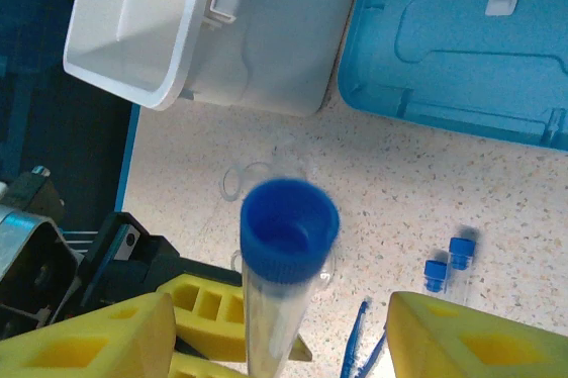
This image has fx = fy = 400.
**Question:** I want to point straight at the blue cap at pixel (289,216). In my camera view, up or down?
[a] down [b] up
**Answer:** [b]

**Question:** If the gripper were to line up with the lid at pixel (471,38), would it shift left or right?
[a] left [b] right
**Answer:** [b]

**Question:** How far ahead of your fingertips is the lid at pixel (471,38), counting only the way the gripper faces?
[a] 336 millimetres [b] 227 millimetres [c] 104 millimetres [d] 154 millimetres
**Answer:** [b]

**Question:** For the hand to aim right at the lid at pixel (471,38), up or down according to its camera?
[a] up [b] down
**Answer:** [a]

